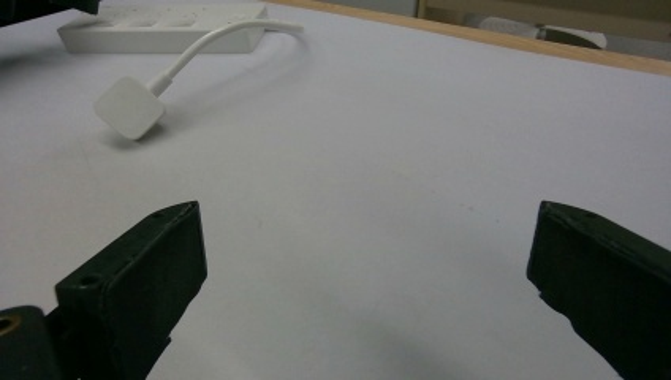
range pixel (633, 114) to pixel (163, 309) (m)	0.324
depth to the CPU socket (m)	not found
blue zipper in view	0
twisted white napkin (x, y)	twisted white napkin not visible
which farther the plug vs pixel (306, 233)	plug
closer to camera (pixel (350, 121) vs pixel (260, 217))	pixel (260, 217)
